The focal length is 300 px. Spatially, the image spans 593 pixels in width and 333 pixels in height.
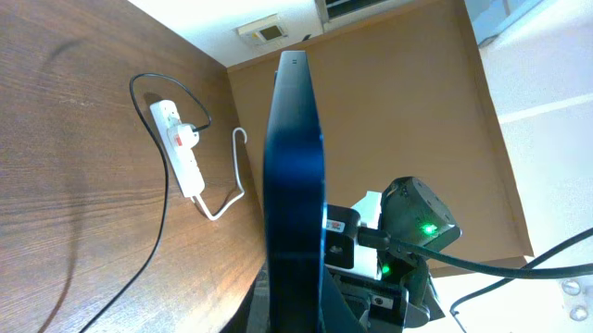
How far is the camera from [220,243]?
28.95 inches

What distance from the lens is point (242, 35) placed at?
837 mm

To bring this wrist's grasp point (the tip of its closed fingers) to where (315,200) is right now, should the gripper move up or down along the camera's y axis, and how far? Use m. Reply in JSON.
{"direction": "up", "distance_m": 0.027}

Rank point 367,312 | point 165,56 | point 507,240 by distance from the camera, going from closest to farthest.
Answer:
1. point 367,312
2. point 165,56
3. point 507,240

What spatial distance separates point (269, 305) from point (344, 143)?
0.92 meters

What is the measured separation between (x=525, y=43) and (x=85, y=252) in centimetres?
205.8

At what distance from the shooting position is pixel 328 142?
978mm

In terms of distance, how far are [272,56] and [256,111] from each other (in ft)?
0.64

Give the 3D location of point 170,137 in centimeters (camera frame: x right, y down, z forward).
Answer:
(-25.5, -6.0, 60.2)

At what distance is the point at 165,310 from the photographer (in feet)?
1.66

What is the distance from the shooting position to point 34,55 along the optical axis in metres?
0.39

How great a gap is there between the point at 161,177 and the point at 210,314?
30.5cm

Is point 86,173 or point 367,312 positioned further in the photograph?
point 86,173

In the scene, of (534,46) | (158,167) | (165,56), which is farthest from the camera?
(534,46)

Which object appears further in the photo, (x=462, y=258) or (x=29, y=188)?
(x=462, y=258)

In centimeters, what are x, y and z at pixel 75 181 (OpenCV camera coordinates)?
(-30.0, 2.0, 40.4)

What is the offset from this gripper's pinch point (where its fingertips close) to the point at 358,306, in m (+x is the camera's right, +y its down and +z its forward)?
(0.044, 0.064, 0.115)

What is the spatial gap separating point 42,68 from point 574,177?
2.19 m

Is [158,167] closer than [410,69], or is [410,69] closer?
[158,167]

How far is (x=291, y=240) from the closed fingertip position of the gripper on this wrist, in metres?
0.04

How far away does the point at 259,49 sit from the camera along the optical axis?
0.98 metres

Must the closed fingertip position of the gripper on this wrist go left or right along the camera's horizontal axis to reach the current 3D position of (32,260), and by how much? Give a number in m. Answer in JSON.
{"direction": "left", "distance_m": 0.294}

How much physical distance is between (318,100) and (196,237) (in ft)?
1.89

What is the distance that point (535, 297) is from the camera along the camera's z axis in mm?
2072

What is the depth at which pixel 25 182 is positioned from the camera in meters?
0.34

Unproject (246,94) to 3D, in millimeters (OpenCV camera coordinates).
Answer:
(-181, -257, 1067)

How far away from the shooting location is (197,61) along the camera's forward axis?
2.814ft
